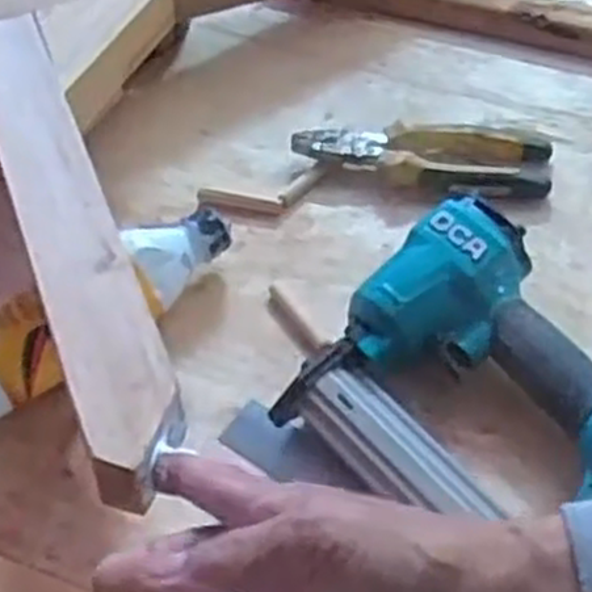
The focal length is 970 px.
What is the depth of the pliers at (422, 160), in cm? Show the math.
Edge pixels: (291, 135), (551, 170)
Physical size across the line of sight ≈ 18.4 cm
Size in pixels = √((551 - 291)² + (170 - 135)²) = 262 px
Distance = focal length · physical size / size in pixels = 970 · 18.4 / 262 = 68.1 cm
